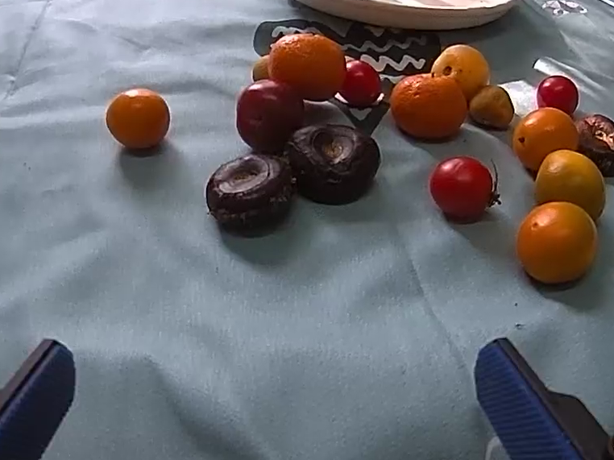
1. If the picture were rotated 90 degrees to the left, would the small orange fruit @ (136,117) sit below or above the dark brown round fruit @ (333,160)?
below
2. In which direction, rightward or leftward from the camera, would a sideways sweep of the small orange fruit @ (136,117) bring it into contact with the dark brown round fruit @ (333,160)?
rightward
